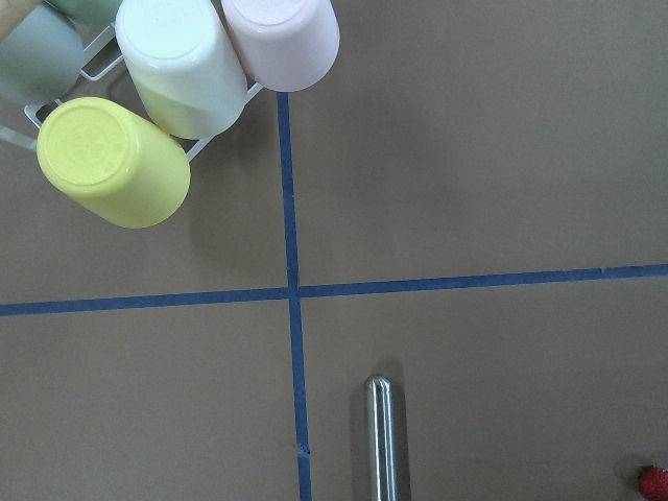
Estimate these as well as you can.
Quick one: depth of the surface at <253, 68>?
32.4 centimetres

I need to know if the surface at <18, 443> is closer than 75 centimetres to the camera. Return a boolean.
true

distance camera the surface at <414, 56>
42.5 centimetres

